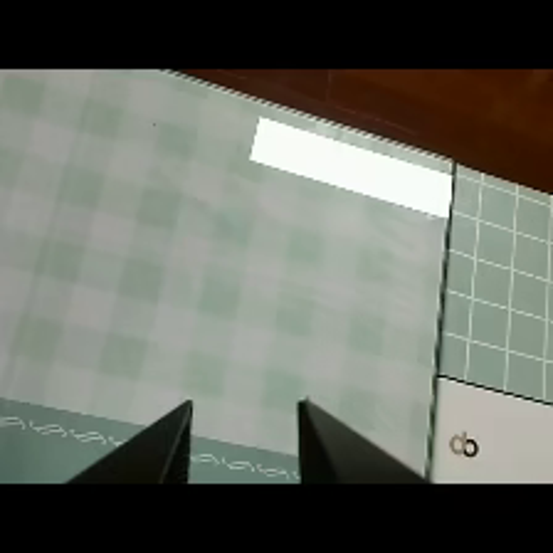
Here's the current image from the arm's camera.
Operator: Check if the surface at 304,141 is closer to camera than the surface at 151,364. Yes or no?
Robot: No.
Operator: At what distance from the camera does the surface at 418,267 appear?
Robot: Looks like 24.9 in.
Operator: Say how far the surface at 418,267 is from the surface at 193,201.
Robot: About 10.3 in.
